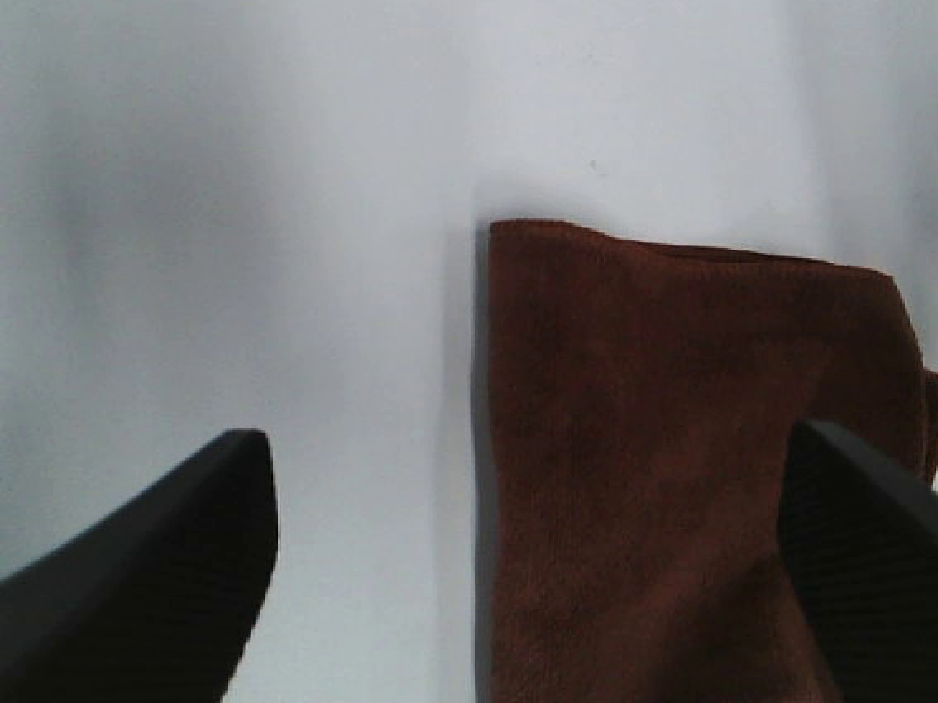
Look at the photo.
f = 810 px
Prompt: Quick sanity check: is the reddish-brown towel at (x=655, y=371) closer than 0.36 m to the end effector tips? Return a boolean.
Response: True

